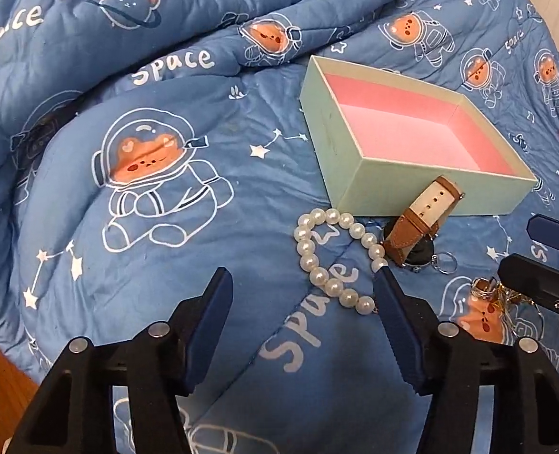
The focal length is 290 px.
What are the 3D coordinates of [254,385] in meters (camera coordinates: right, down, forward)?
(-0.012, 0.067, 0.110)

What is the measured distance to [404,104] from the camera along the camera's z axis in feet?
0.918

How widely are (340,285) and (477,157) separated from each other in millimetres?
244

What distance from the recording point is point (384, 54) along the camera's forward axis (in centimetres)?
31.7

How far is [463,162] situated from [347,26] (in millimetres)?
220

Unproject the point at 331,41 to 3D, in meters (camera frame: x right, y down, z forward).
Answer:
(0.064, -0.237, 0.317)

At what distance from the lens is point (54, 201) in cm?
13.8

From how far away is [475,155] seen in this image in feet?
0.871

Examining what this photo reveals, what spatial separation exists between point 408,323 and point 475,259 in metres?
0.147

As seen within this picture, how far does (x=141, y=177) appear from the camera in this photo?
0.158 meters

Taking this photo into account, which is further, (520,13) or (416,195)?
(520,13)

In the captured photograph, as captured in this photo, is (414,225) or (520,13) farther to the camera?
(520,13)

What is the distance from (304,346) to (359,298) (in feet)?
0.129

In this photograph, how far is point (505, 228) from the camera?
211 millimetres

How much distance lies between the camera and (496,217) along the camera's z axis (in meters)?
0.218

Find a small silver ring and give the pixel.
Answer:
(444, 262)

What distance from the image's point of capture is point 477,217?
213 millimetres

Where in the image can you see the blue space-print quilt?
[159, 231]

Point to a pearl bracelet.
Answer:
(330, 257)

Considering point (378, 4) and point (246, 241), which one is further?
point (378, 4)
